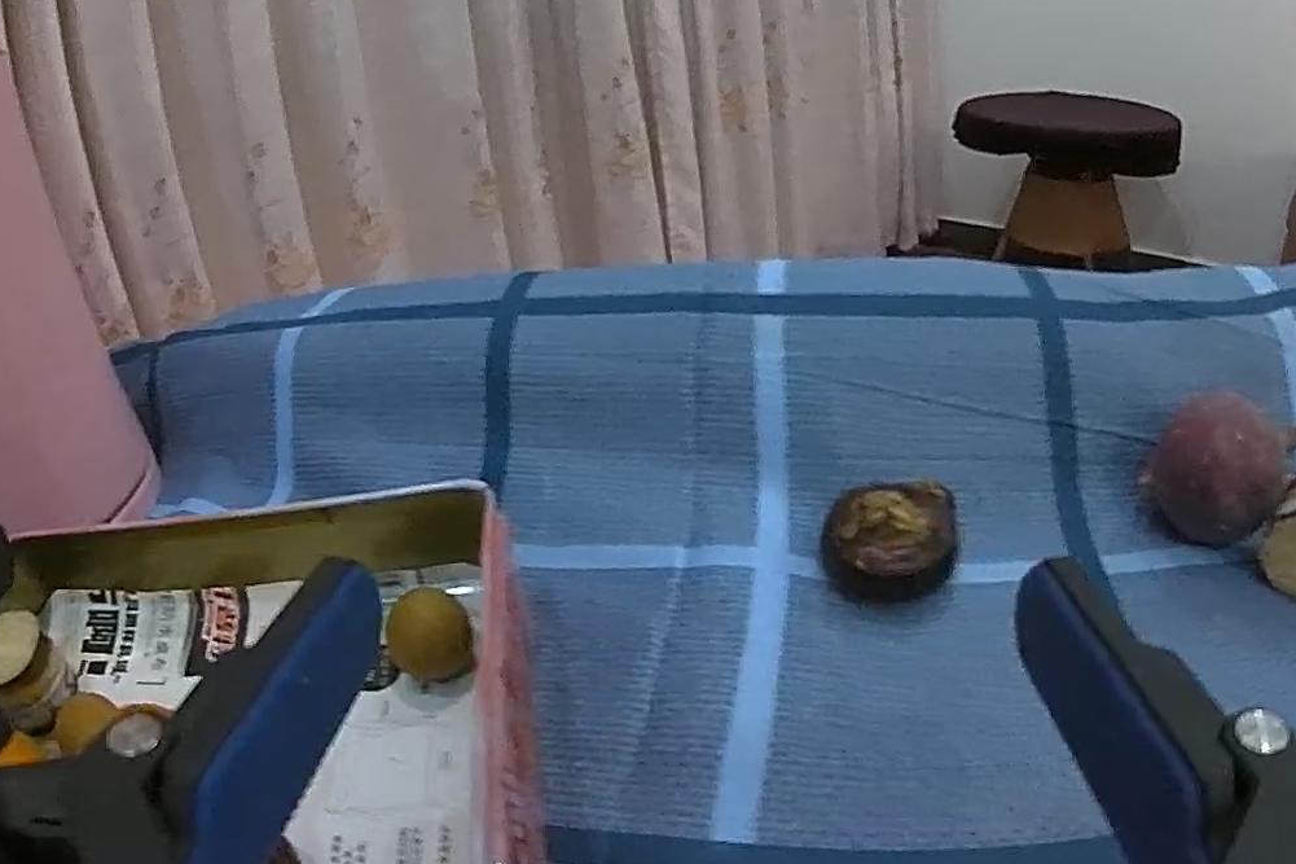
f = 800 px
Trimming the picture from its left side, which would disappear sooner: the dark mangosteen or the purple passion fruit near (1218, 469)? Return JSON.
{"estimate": "the dark mangosteen"}
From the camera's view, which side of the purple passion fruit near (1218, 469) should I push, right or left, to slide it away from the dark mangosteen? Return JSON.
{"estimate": "left"}
